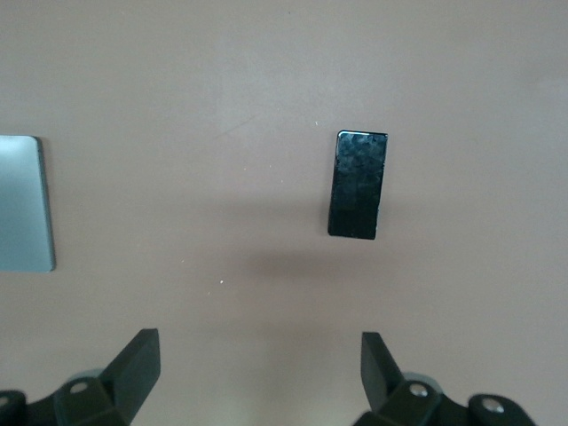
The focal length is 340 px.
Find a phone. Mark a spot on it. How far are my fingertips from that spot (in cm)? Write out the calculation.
Where the fingertips would meet: pixel (263, 339), depth ≈ 16.4 cm
Phone: pixel (359, 150), depth ≈ 49.4 cm
Ahead = object depth - fingertip depth = 49.4 - 16.4 = 33.0 cm
Right of the fingertips ≈ 11.7 cm
Down from the fingertips ≈ -15.2 cm
Distance = √(ahead² + right² + down²) = √(33.0² + 11.7² + (-15.2)²) = 38.2 cm
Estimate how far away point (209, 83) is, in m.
0.486
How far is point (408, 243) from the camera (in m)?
0.527
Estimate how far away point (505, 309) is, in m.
0.544
